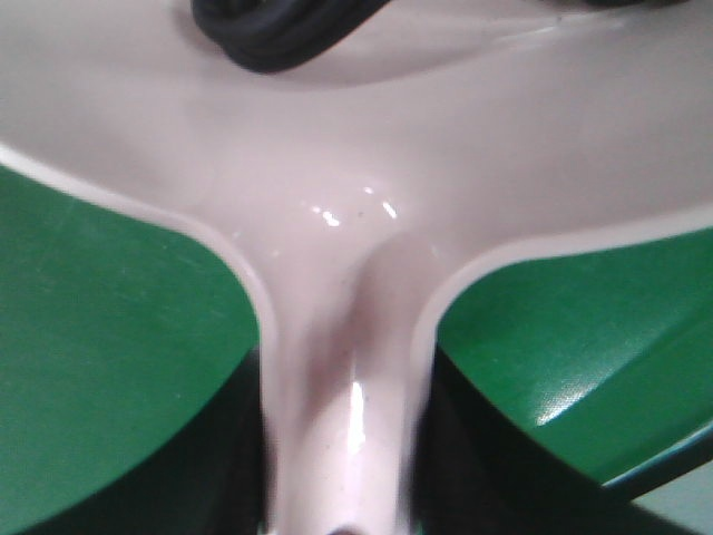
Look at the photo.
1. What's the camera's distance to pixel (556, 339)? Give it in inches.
The camera is separated from pixel (556, 339) by 7.4 in.
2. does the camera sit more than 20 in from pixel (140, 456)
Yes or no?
no
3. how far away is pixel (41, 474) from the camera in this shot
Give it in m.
From the lens, pixel (41, 474) is about 0.270 m away.
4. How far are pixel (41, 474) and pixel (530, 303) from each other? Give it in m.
Measured in 3D, the distance from pixel (41, 474) to pixel (530, 303) is 0.246 m.
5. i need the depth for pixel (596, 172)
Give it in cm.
Pixel (596, 172) sits 11.9 cm from the camera.
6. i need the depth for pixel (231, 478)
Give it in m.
Along the camera's viewing axis, pixel (231, 478) is 0.070 m out.
